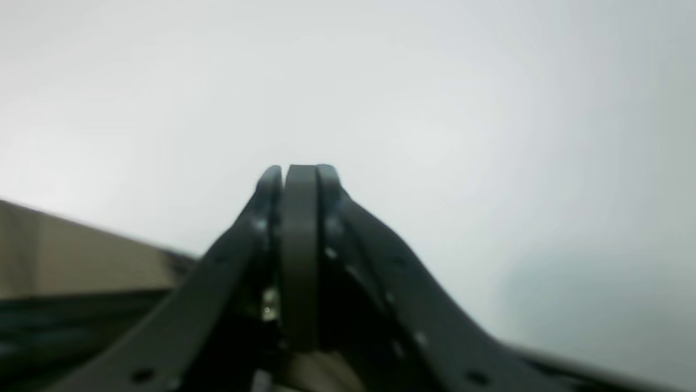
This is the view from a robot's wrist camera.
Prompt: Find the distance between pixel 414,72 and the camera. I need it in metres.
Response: 0.212 meters

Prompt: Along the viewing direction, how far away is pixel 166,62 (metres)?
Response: 0.224 meters

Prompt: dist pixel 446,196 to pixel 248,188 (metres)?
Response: 0.091 meters

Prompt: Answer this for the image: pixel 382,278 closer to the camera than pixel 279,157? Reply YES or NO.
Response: YES

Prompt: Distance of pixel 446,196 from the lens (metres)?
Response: 0.198 meters

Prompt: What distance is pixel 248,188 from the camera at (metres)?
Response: 0.206 meters

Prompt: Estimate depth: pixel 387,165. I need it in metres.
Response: 0.203 meters

